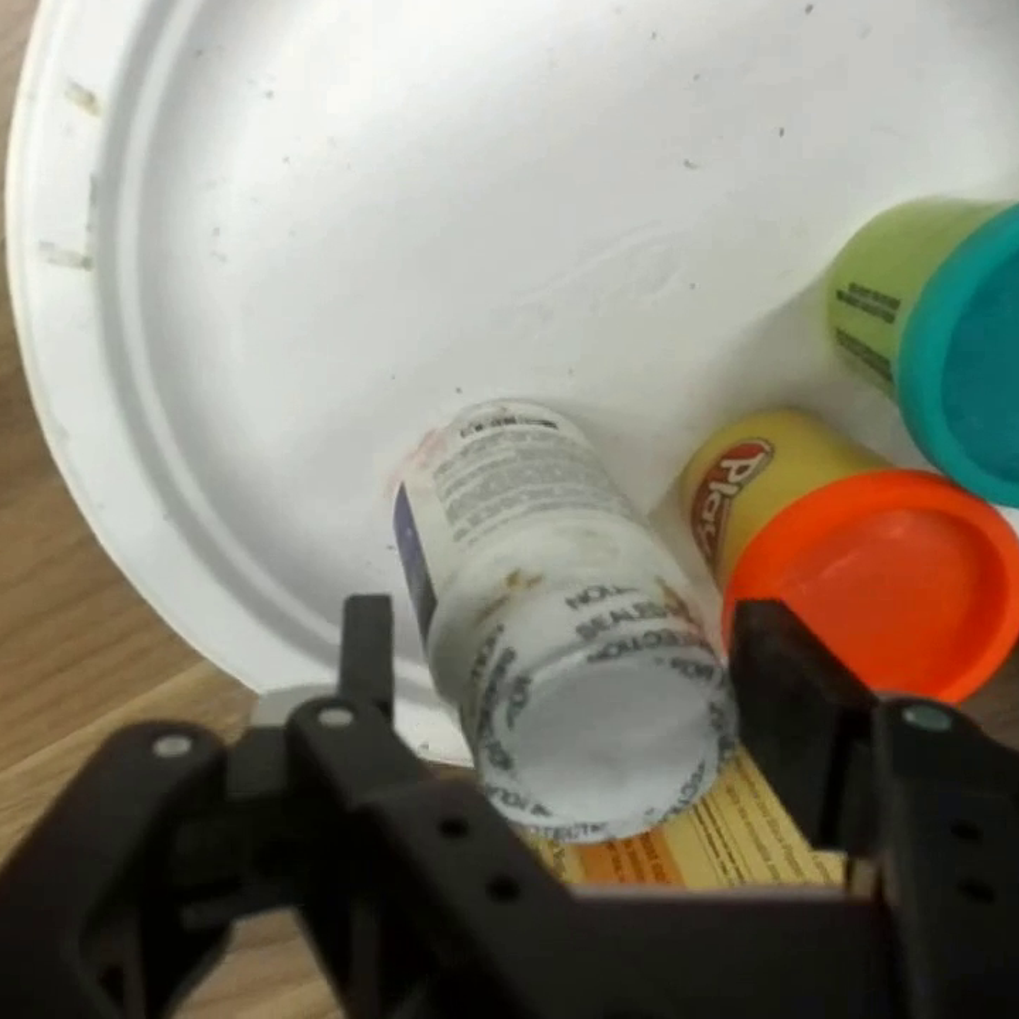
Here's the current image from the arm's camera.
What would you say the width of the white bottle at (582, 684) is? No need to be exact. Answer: 4 cm
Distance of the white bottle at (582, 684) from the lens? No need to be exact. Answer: 15 cm
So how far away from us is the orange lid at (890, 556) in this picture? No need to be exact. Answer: 18 cm
